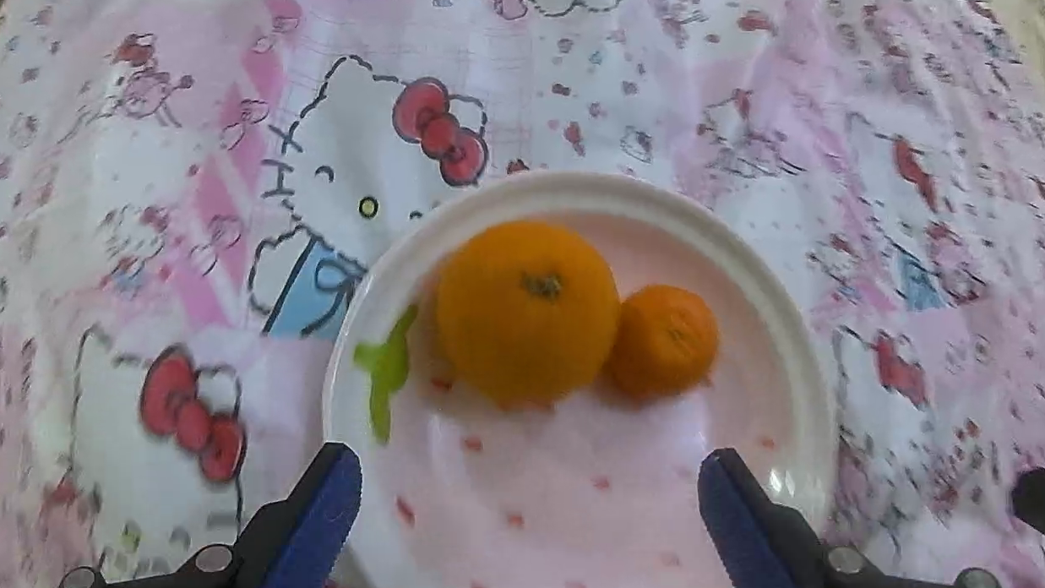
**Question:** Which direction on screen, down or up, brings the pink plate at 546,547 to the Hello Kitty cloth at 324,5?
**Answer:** up

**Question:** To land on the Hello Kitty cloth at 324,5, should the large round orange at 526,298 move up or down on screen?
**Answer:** up

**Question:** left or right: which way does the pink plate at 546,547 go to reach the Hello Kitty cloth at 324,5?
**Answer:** left

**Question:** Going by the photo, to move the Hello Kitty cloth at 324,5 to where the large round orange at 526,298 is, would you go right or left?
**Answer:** right

